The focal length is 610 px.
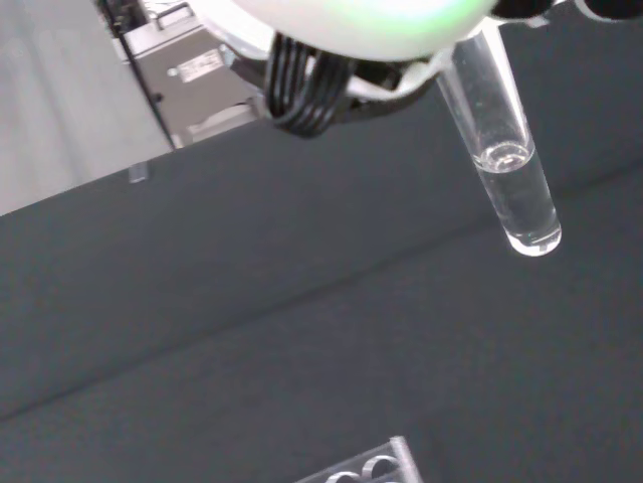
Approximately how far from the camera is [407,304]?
0.534m

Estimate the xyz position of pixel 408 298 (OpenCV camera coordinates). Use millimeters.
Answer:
(74, 49, 539)

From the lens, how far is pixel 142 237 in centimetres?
68.7

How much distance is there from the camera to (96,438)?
1.676 feet

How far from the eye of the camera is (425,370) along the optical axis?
0.484 meters

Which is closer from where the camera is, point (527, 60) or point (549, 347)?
point (549, 347)

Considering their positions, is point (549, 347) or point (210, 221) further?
point (210, 221)

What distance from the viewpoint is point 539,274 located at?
1.723ft

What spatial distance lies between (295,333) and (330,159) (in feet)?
0.815

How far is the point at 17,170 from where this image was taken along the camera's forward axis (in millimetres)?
1600

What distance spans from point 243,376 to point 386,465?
6.30 inches

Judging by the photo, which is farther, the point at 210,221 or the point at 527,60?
the point at 527,60

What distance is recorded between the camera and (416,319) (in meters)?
0.521

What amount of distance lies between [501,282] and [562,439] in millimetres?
146

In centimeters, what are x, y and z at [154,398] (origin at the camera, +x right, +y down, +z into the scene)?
(-14.5, 13.3, 52.6)

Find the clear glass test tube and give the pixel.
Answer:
(503, 152)

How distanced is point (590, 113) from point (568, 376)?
0.333 m

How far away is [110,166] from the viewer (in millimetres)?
1520
